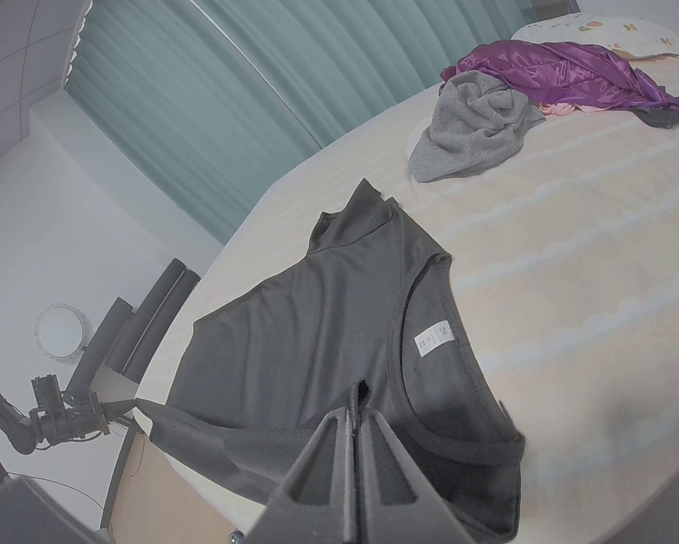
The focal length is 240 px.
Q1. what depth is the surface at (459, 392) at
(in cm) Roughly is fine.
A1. It's 14 cm away.

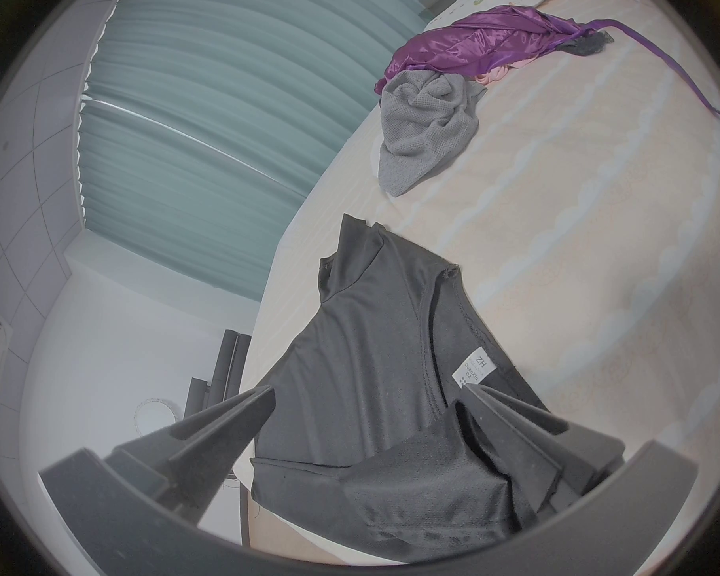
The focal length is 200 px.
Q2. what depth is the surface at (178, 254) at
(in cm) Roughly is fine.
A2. It's 182 cm away.

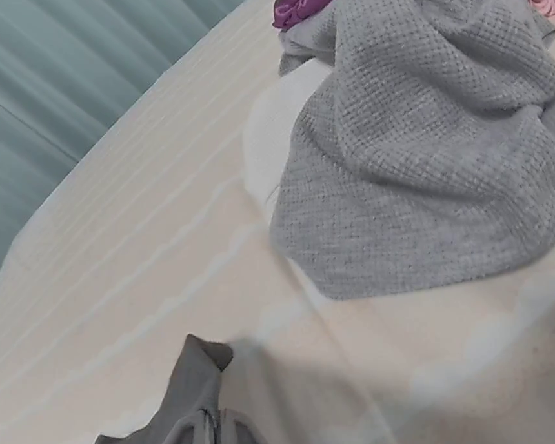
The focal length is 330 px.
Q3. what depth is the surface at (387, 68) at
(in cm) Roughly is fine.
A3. It's 14 cm away.

